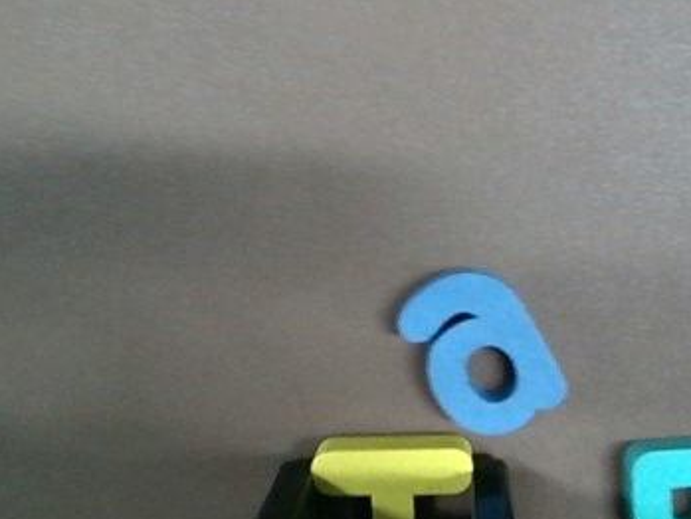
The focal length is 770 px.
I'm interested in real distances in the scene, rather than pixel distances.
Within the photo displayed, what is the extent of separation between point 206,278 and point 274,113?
37 mm

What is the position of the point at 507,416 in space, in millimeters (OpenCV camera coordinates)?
(33, 32, 153)

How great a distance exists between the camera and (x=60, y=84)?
164 millimetres

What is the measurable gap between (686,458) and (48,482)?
0.134 meters

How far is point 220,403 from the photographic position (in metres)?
0.168

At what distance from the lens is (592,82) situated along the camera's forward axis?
0.150 m

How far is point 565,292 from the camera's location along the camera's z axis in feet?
0.509

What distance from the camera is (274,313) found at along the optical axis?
0.537ft

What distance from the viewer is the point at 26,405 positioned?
173 millimetres

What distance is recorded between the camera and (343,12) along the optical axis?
15.5cm

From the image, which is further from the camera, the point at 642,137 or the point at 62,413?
the point at 62,413

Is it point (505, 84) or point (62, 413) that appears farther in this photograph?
point (62, 413)

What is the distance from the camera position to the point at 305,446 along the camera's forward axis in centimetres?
16.6

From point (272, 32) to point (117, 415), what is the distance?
87 millimetres

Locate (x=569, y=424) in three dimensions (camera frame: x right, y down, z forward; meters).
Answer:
(0.047, 0.035, 0.158)

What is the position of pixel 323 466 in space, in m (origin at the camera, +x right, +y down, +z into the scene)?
(-0.004, 0.041, 0.155)

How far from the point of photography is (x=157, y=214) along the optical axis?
0.165 metres

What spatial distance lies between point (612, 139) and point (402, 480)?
80mm

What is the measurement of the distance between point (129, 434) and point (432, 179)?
84 mm
